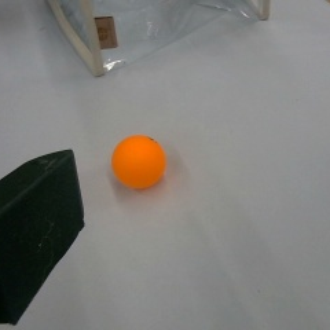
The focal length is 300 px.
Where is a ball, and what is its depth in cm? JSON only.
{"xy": [138, 161], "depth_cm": 20.9}
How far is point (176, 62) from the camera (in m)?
0.33
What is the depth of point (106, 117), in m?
0.28
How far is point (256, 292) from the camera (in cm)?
19.2
